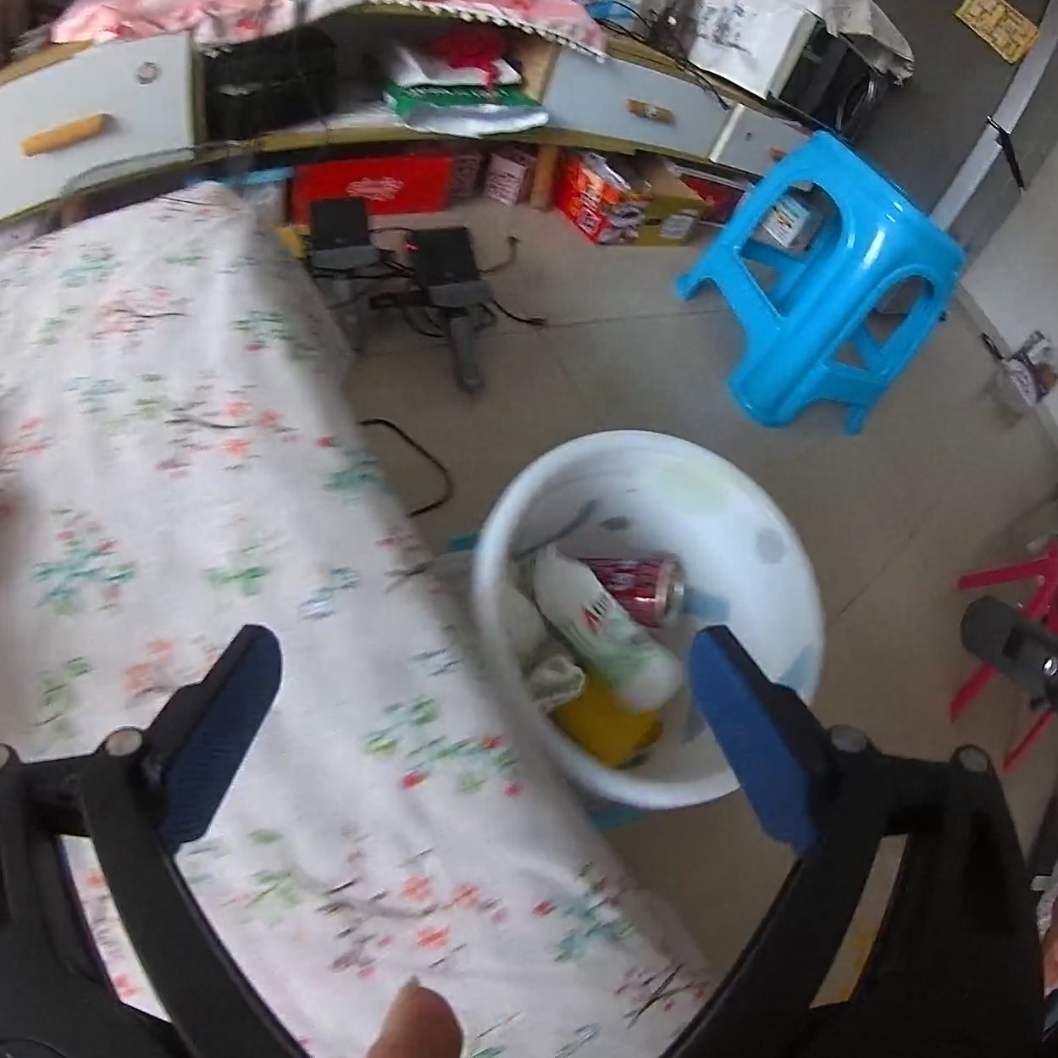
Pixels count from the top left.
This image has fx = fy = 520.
More than 0.08 m wide: is that true of the bottle at column 579, row 608?
(A) No
(B) Yes

(A) No

Along the viewing direction, how far away is the white bucket?
(A) 0.06 m
(B) 0.31 m
(C) 0.18 m
(D) 0.10 m

(B) 0.31 m

What distance is the red can at column 650, row 585 from the camera at?
(A) 0.31 m
(B) 0.09 m
(C) 0.58 m
(D) 0.17 m

(A) 0.31 m

